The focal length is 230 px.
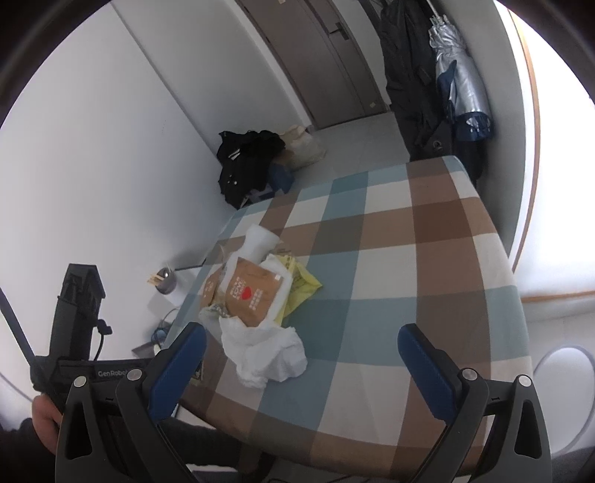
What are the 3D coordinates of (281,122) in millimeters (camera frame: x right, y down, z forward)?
(-212, -1285, 1904)

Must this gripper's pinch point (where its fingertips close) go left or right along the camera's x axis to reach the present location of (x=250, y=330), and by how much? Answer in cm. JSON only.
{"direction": "left", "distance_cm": 4.9}

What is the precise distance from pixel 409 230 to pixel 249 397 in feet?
0.785

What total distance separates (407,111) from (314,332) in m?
0.405

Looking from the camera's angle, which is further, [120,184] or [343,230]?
[120,184]

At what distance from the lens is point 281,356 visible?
0.584 ft

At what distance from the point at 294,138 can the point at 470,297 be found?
166.2 centimetres

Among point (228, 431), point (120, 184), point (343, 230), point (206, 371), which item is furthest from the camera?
point (120, 184)

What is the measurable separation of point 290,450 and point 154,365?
14.2 centimetres

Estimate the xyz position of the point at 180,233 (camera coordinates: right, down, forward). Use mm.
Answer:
(-645, -127, 1079)

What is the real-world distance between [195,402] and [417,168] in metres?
0.429

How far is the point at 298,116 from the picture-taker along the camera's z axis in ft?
7.134

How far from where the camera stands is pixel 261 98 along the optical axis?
165.8 centimetres

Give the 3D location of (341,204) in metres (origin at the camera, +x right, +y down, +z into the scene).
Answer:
(0.054, -0.076, 0.321)

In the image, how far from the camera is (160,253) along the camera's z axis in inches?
38.40

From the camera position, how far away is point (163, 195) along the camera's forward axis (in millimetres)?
989

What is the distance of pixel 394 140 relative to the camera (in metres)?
1.352

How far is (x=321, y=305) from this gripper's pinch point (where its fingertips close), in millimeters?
97

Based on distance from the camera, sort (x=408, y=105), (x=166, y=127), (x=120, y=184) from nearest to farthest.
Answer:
(x=408, y=105)
(x=120, y=184)
(x=166, y=127)

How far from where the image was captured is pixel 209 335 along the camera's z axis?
26.7cm

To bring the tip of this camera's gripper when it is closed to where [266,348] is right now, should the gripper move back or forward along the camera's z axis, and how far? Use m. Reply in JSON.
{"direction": "forward", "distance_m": 0.052}

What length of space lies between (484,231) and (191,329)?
0.254 metres

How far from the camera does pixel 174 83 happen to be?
3.106 feet

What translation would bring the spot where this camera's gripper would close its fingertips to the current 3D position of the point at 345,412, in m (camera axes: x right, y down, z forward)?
(0.031, 0.081, 0.014)

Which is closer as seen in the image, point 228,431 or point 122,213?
point 228,431

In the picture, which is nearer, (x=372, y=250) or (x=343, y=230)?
(x=372, y=250)

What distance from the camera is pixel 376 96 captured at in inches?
70.70
